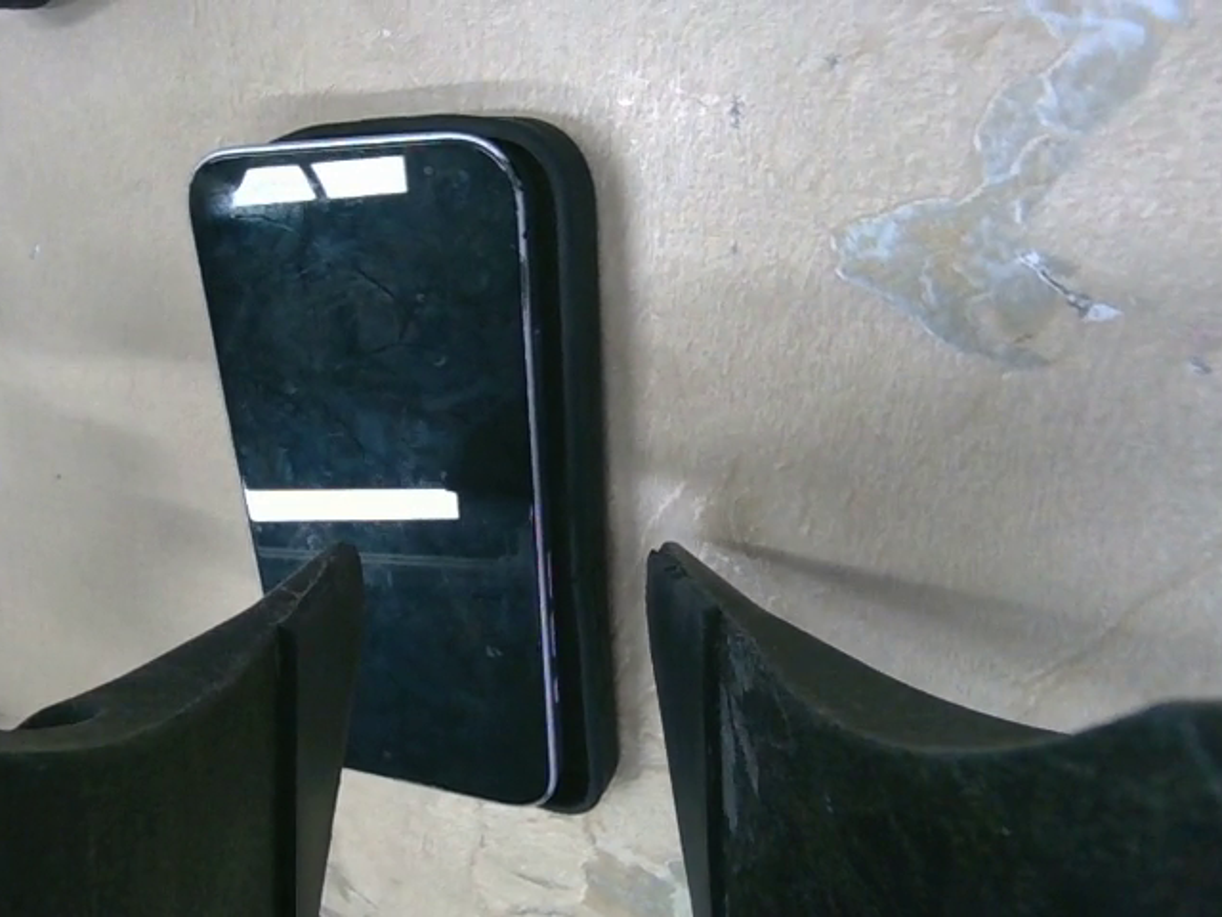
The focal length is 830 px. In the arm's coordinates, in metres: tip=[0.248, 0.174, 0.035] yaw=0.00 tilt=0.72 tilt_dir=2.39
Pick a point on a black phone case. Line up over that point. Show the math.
Black phone case: pixel (547, 157)
Spot straight below the gripper: (542, 528)
Error right in the picture ≈ -0.002 m
Error up in the picture ≈ 0.066 m
Picture right, in the arm's axes = (cos(yaw), sin(yaw)) = (cos(0.00), sin(0.00)) = (1.000, 0.000)
Picture up, in the arm's axes = (-sin(yaw), cos(yaw)) = (0.000, 1.000)
Move = error right × picture right + error up × picture up = -0.002 × (1.000, 0.000) + 0.066 × (0.000, 1.000) = (-0.002, 0.066) m
Target = tip + move = (0.248, 0.174) + (-0.002, 0.066) = (0.246, 0.240) m
Length of the move = √((-0.002)² + 0.066²) = 0.066 m
Lined up already (within 0.02 m)? 0.066 ≥ 0.02, so no
